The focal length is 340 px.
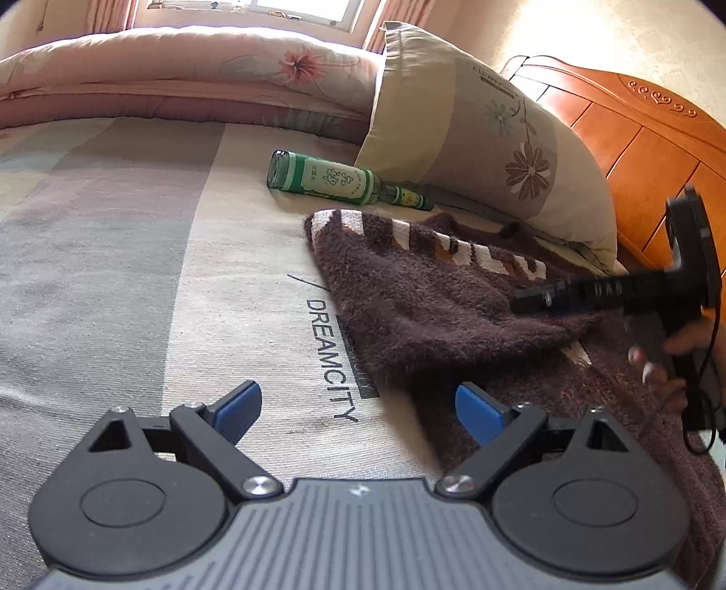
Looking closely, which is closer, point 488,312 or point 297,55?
point 488,312

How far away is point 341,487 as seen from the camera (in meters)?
0.060

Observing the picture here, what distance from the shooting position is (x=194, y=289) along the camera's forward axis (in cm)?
22.0

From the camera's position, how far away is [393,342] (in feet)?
0.657

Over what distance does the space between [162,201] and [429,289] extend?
0.276m

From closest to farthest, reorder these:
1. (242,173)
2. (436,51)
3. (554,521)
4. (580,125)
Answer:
(554,521)
(242,173)
(436,51)
(580,125)

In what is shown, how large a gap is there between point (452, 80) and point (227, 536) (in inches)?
23.55

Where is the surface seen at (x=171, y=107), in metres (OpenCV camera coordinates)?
(-0.364, -0.372, 0.493)

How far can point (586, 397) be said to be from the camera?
25.1cm

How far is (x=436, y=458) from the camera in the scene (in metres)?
0.181

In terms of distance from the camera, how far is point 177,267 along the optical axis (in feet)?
0.756

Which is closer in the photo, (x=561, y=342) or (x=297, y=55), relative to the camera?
(x=561, y=342)

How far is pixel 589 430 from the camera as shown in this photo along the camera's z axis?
69mm

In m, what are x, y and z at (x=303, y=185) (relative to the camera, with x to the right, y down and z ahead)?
(-0.069, -0.137, 0.381)

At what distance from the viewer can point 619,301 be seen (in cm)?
18.3

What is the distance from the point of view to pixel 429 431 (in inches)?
7.58

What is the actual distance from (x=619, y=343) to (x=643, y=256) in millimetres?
671

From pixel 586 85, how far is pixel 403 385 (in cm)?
148.1

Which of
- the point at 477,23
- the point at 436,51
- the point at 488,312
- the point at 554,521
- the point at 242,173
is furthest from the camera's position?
the point at 477,23

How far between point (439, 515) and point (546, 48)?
1.889m

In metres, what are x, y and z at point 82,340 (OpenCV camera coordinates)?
(-0.171, 0.024, 0.153)

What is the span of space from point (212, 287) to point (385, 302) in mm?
124

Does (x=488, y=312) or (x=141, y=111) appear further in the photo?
(x=141, y=111)
